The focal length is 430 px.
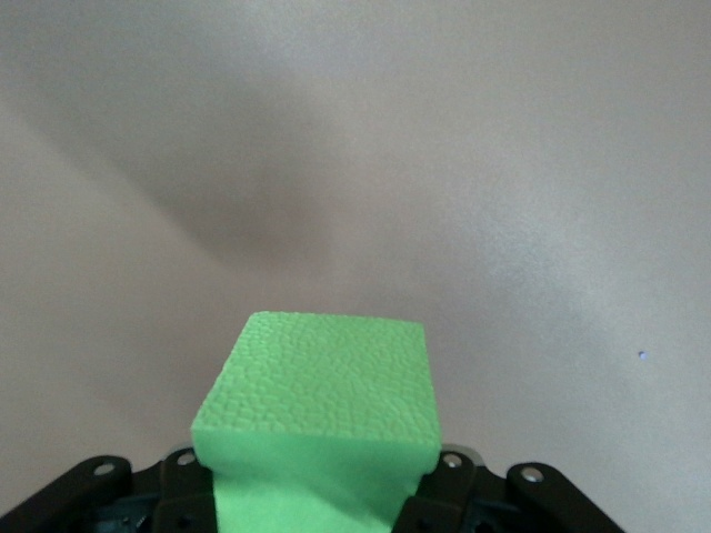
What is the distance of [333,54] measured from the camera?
21.5cm

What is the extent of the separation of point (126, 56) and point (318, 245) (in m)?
0.14

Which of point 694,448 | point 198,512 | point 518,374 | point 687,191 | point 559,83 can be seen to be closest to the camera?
point 198,512

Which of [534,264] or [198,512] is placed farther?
[534,264]

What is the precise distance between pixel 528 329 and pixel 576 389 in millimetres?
62

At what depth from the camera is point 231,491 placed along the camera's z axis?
0.11 metres

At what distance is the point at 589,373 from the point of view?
28.7cm

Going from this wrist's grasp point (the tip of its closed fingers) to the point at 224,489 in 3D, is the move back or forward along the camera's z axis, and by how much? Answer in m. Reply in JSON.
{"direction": "back", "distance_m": 0.052}

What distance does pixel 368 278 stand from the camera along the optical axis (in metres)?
0.26

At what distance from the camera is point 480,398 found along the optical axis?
0.975 ft

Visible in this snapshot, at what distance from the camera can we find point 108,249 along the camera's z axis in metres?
0.26

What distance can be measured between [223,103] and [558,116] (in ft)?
0.57

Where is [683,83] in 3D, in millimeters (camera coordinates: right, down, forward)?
(164, -95, 216)

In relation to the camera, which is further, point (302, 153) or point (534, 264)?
point (534, 264)

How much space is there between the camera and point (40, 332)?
28.4cm

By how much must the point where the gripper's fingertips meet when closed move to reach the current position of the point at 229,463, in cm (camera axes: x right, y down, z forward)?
(-2.2, -1.4, -5.6)

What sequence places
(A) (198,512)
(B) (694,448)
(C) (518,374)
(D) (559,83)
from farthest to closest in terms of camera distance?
(B) (694,448), (C) (518,374), (D) (559,83), (A) (198,512)

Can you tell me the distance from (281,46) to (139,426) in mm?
277

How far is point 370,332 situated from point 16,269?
0.25m

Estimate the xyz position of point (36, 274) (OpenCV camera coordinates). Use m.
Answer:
(-0.202, 0.002, 0.267)

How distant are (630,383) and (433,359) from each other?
0.446 ft

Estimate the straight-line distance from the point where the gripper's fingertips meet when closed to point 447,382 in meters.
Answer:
0.15

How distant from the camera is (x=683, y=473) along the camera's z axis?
32.1 centimetres

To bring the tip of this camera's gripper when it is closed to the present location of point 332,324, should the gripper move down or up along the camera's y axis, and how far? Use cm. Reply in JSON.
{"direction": "up", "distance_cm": 4.4}

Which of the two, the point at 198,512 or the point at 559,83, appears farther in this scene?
the point at 559,83

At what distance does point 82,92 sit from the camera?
0.22m

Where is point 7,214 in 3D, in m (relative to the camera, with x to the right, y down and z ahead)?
(-0.207, -0.033, 0.251)
